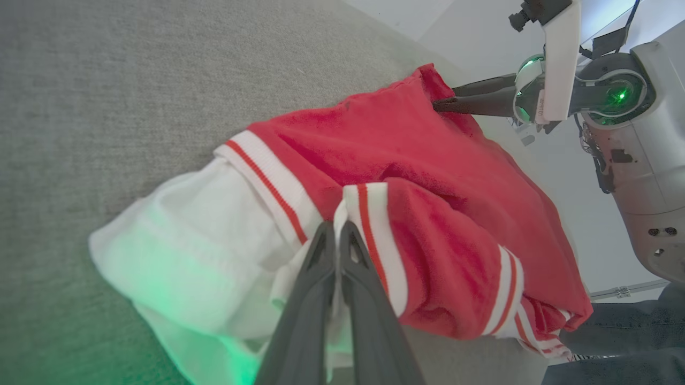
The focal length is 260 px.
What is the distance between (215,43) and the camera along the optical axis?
13.6 cm

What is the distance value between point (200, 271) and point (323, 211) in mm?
48

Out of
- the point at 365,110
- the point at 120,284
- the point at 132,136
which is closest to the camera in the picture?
the point at 120,284

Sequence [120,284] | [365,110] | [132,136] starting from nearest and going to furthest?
[120,284] → [132,136] → [365,110]

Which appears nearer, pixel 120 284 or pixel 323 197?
pixel 120 284

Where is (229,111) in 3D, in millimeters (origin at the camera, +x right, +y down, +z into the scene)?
(-52, -34, 121)

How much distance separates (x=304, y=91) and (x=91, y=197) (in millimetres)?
114

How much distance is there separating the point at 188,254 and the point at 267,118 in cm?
7.8

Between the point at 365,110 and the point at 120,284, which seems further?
the point at 365,110

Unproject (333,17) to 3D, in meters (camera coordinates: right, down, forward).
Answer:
(-0.007, -0.148, 0.227)

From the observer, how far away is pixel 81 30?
10.0 centimetres

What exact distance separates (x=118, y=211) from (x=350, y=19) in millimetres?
250

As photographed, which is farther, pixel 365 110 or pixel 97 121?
pixel 365 110

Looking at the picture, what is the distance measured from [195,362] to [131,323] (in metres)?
0.022

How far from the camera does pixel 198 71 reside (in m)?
0.122

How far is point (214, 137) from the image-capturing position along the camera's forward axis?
11.1 centimetres

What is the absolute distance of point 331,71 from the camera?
186mm

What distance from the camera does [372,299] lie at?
64 mm

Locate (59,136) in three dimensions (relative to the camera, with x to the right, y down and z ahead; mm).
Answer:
(-92, -16, 81)

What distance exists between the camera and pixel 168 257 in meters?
0.073

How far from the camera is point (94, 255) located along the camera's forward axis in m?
0.072

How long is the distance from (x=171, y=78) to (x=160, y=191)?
62mm

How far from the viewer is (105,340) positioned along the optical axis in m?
0.068
